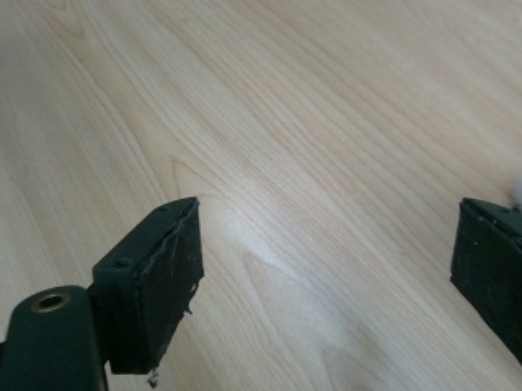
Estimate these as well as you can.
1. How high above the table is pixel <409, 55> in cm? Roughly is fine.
Roughly 0 centimetres.
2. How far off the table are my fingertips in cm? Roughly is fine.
Roughly 7 centimetres.
